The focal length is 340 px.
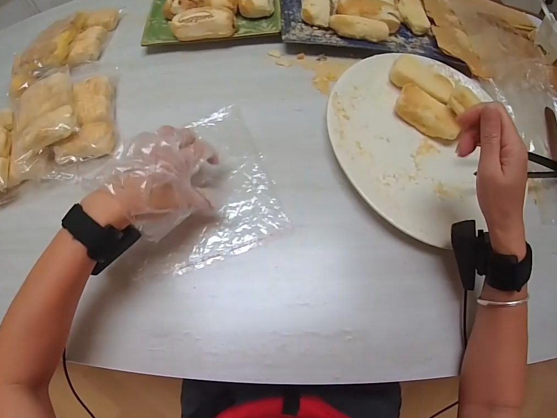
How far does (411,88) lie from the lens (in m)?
0.428

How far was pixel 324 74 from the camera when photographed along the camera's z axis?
18.97 inches

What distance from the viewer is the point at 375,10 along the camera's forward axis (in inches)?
19.41

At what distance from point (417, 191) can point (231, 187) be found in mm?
232

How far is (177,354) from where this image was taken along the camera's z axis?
1.103 ft

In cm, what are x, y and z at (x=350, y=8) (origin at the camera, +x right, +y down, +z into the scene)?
(13.5, -34.1, 49.6)

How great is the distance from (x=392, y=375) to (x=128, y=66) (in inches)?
23.41

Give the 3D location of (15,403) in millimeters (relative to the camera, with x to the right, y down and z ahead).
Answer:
(-215, 159, 183)

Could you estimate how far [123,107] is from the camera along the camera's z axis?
45.8 centimetres

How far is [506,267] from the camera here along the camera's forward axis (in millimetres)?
263

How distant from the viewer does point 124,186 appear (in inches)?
10.80

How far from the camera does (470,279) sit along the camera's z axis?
32.2 centimetres

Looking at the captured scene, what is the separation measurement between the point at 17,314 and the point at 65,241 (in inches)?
3.25

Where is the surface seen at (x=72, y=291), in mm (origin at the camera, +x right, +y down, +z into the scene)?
(-175, 67, 244)

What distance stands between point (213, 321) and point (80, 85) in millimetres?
426

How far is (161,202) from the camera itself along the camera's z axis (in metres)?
0.303
